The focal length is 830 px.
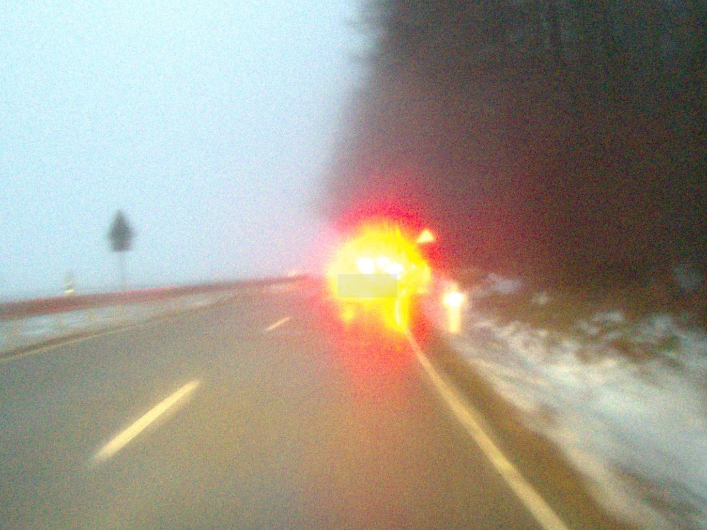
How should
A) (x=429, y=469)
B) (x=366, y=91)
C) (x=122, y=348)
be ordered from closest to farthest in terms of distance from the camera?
(x=429, y=469) < (x=122, y=348) < (x=366, y=91)

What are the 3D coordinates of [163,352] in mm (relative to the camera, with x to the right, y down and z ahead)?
(-3146, 1373, 13705)

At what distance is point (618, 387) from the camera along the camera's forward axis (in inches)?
425

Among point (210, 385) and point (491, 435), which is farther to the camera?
point (210, 385)

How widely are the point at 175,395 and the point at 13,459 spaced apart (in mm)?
2940

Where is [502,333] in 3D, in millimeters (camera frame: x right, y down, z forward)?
(3410, 1503, 19335)

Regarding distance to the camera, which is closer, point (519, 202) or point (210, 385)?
point (210, 385)

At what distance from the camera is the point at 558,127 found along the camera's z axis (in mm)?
19770

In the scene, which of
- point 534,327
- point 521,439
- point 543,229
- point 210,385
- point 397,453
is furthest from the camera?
point 543,229

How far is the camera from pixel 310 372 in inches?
452

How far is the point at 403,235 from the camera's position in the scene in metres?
42.8

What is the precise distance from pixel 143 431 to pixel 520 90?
15521mm

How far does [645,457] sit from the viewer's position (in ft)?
23.2

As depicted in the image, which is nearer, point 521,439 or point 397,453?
point 397,453

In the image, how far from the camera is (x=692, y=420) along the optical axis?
8753mm

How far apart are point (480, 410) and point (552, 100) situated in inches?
523

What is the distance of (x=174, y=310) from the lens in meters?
23.5

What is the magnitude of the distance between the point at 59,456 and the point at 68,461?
0.39ft

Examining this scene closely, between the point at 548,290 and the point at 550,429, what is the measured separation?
575 inches

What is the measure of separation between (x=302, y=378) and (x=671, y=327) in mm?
6139

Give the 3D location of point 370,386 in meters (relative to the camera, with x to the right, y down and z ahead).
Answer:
(0.20, 1.40, 10.13)

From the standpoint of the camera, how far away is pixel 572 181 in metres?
19.5

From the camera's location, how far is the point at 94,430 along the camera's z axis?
290 inches
